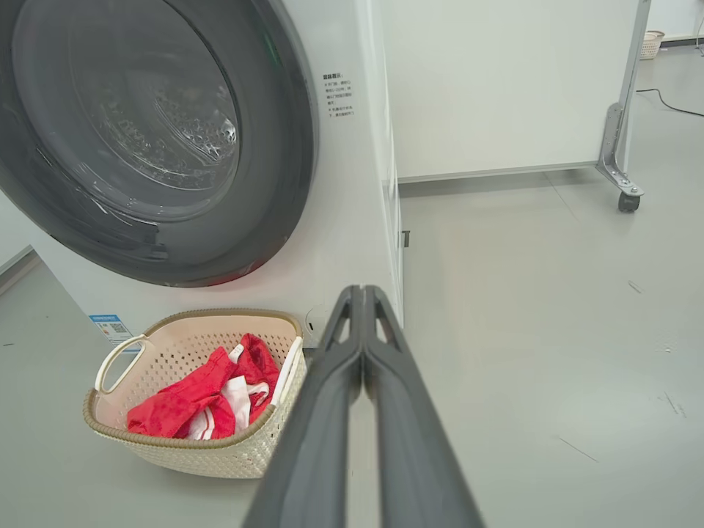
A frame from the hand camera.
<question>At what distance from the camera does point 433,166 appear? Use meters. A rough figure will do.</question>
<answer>1.06</answer>
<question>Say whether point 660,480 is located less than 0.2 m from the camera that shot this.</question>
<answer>no</answer>
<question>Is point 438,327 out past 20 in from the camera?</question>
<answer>yes</answer>
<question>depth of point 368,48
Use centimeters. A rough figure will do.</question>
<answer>39</answer>
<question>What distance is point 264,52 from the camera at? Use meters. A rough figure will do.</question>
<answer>0.35</answer>
